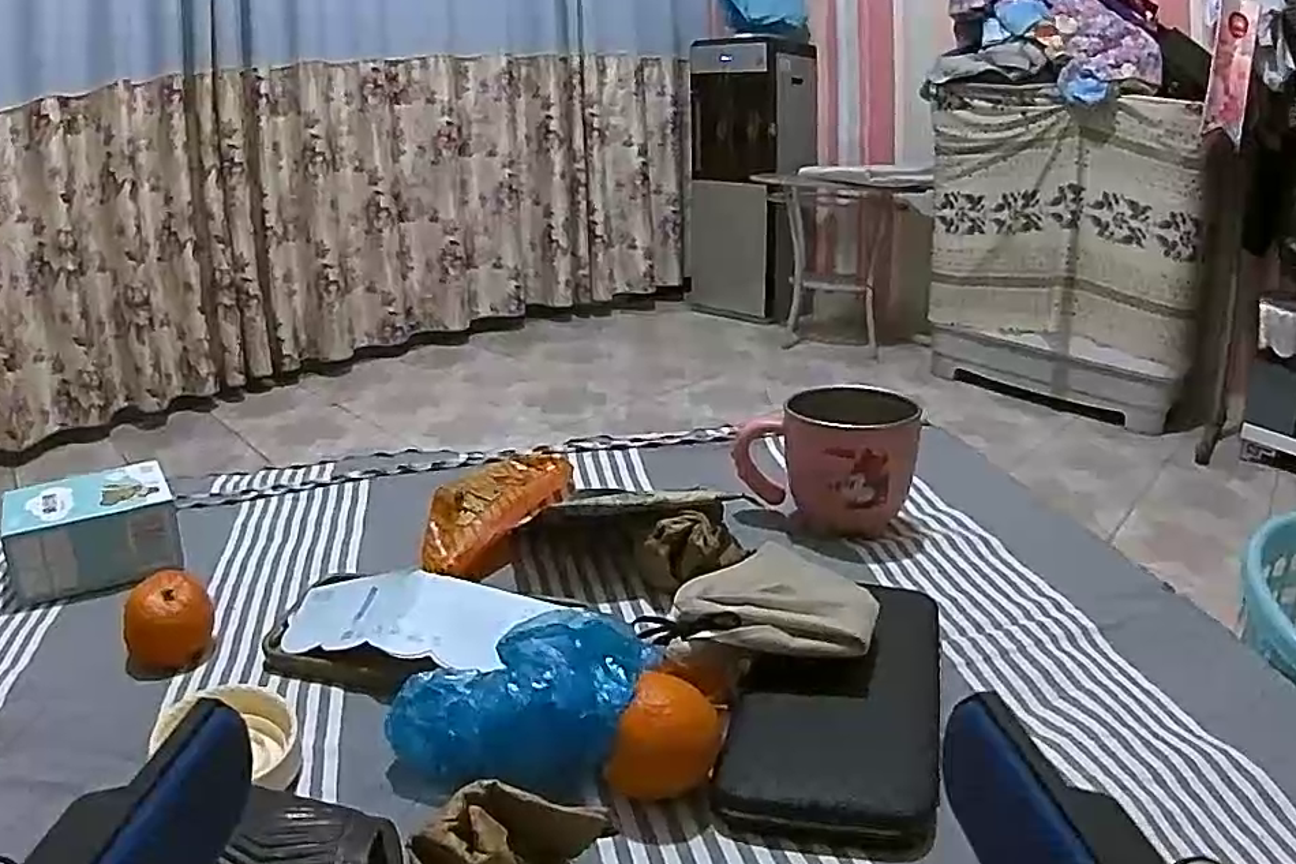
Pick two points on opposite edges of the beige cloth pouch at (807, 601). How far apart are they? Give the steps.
True span ≈ 8.4 cm
Opposite edges: (676, 593), (878, 606)
Span in pixels = √((878 − 676)² + (606 − 593)²) = 202 px
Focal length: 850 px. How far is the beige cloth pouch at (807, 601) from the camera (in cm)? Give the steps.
Depth = focal length × true span ÷ span in pixels = 850 × 8.4 ÷ 202 = 35.3 cm
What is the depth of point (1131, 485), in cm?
159.6
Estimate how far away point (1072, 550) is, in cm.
42.7
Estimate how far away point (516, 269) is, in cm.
286.0
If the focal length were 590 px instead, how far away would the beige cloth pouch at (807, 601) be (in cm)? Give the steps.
Depth = focal length × true span ÷ span in pixels = 590 × 8.4 ÷ 202 = 24.5 cm
